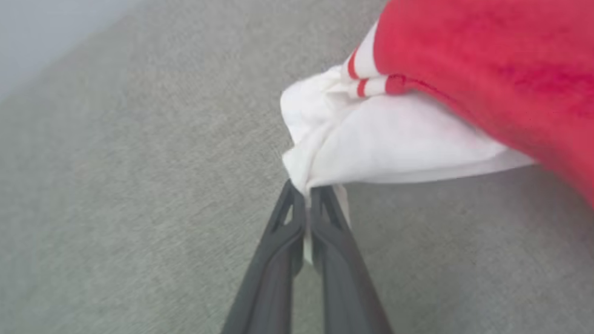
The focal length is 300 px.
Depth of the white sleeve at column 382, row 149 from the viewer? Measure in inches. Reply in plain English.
The estimated depth of the white sleeve at column 382, row 149 from the camera is 3.7 inches.

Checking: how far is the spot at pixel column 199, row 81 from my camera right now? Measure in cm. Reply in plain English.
The estimated depth of the spot at pixel column 199, row 81 from the camera is 19.2 centimetres.

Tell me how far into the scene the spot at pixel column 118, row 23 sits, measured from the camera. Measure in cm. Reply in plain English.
The camera is separated from the spot at pixel column 118, row 23 by 24.0 centimetres.

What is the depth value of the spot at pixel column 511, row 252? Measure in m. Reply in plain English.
The depth of the spot at pixel column 511, row 252 is 0.125 metres.

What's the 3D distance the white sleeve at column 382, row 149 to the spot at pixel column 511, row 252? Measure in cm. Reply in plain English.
From the white sleeve at column 382, row 149 to the spot at pixel column 511, row 252 it is 8.7 centimetres.

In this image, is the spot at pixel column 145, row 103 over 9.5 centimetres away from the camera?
yes

